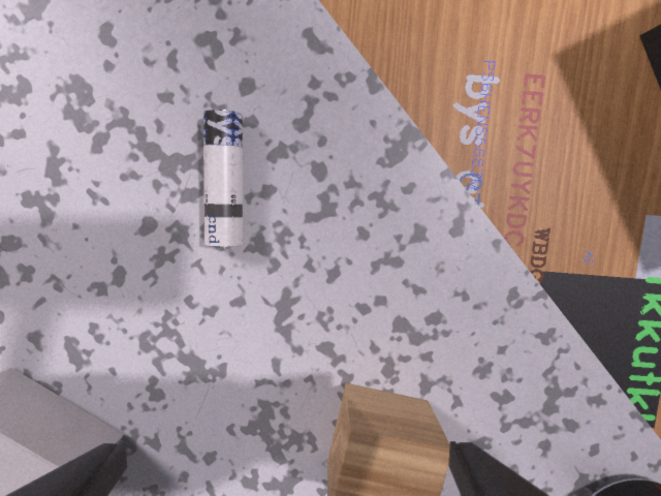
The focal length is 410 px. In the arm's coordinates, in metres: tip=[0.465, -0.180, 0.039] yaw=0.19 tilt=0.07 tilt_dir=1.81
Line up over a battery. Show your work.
Battery: at (223, 178)
Spot straight below the gripper: (304, 351)
Error right in the image ≈ -0.029 m
Error up in the image ≈ 0.071 m
Image right, in the arm's axes = (cos(yaw), sin(yaw)) = (cos(0.19), sin(0.19)) = (0.982, 0.189)
Image up, in the arm's axes = (-sin(yaw), cos(yaw)) = (-0.189, 0.982)
Move = error right · image right + error up · image up = -0.029 · (0.982, 0.189) + 0.071 · (-0.189, 0.982) = (-0.042, 0.064) m
Goal = tip + move = (0.465, -0.180) + (-0.042, 0.064) = (0.423, -0.116) m
Length of the move = √((-0.042)² + 0.064²) = 0.077 m
Lined up before the move (within 0.02 m)? 0.077 ≥ 0.02, so no
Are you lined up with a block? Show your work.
Block: at (386, 446)
Spot straight below the gripper: (304, 351)
Error right in the image ≈ 0.030 m
Error up in the image ≈ -0.020 m
Image right, in the arm's axes = (cos(yaw), sin(yaw)) = (cos(0.19), sin(0.19)) = (0.982, 0.189)
Image up, in the arm's axes = (-sin(yaw), cos(yaw)) = (-0.189, 0.982)
Move = error right · image right + error up · image up = 0.030 · (0.982, 0.189) + (-0.020) · (-0.189, 0.982) = (0.033, -0.014) m
Goal = tip + move = (0.465, -0.180) + (0.033, -0.014) = (0.498, -0.194) m
Length of the move = √(0.033² + (-0.014)²) = 0.036 m
Lined up (within 0.02 m)? 0.036 ≥ 0.02, so no
